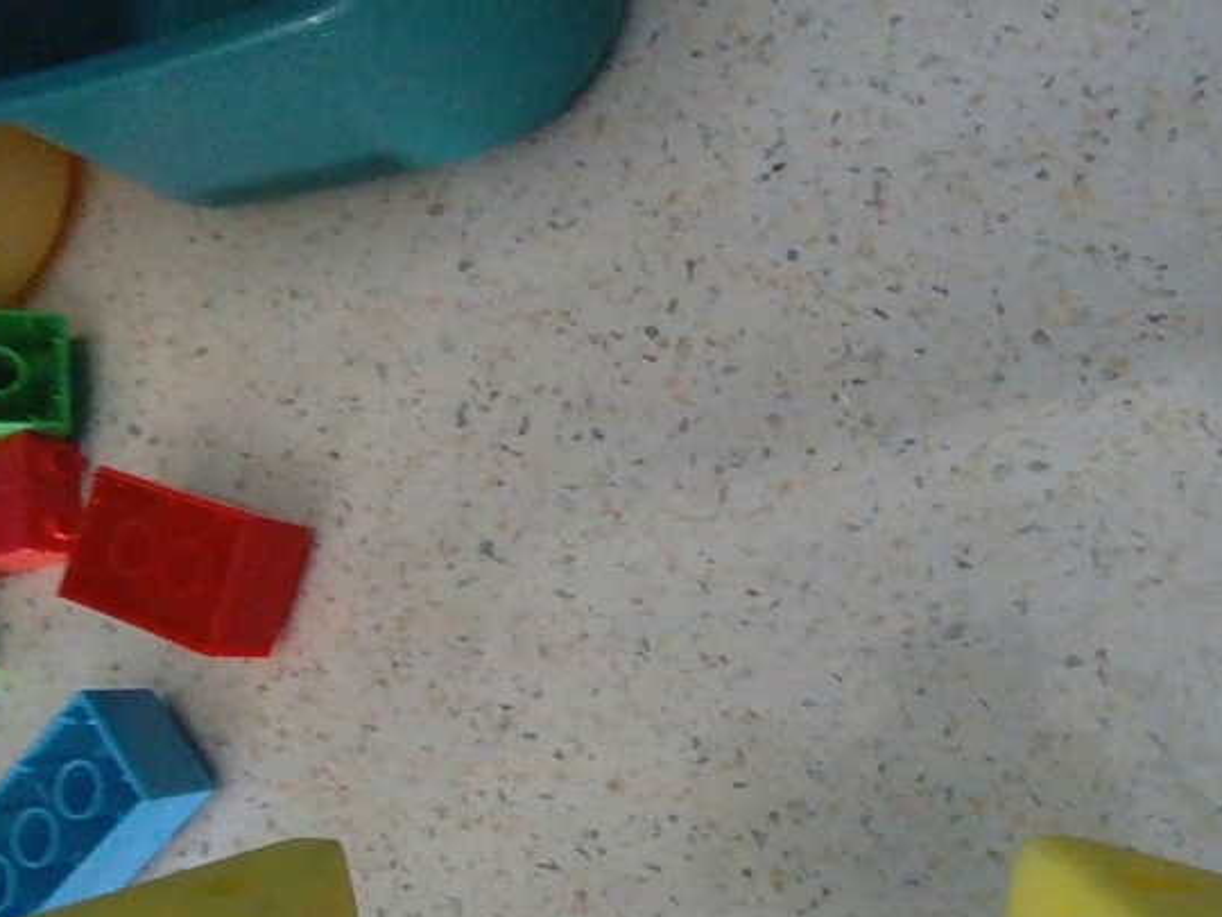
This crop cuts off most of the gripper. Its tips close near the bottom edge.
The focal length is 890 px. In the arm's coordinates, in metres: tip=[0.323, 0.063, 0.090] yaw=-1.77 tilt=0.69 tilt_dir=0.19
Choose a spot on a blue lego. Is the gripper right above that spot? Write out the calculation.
Blue lego: at (62, 804)
Spot straight below the gripper: (799, 801)
Offset right in the picture ~ -0.159 m
Offset up in the picture ~ -0.004 m
Picture right, in the arm's axes = (cos(yaw), sin(yaw)) = (cos(-1.77), sin(-1.77)) = (-0.198, -0.980)
Picture up, in the arm's axes = (-sin(yaw), cos(yaw)) = (0.980, -0.198)
Move = offset right * picture right + offset up * picture up = -0.159 * (-0.198, -0.980) + (-0.004) * (0.980, -0.198) = (0.028, 0.157) m
Goal = tip + move = (0.323, 0.063) + (0.028, 0.157) = (0.351, 0.220) m
Distance to move = sqrt(0.028**2 + 0.157**2) = 0.159 m
Lined up (within 0.02 m)? 0.159 >= 0.02, so no
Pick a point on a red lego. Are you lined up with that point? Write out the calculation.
Red lego: at (186, 562)
Spot straight below the gripper: (799, 801)
Offset right in the picture ~ -0.128 m
Offset up in the picture ~ 0.050 m
Picture right, in the arm's axes = (cos(yaw), sin(yaw)) = (cos(-1.77), sin(-1.77)) = (-0.198, -0.980)
Picture up, in the arm's axes = (-sin(yaw), cos(yaw)) = (0.980, -0.198)
Move = offset right * picture right + offset up * picture up = -0.128 * (-0.198, -0.980) + 0.050 * (0.980, -0.198) = (0.074, 0.116) m
Goal = tip + move = (0.323, 0.063) + (0.074, 0.116) = (0.397, 0.179) m
Distance to move = sqrt(0.074**2 + 0.116**2) = 0.138 m
Lined up (within 0.02 m)? 0.138 >= 0.02, so no
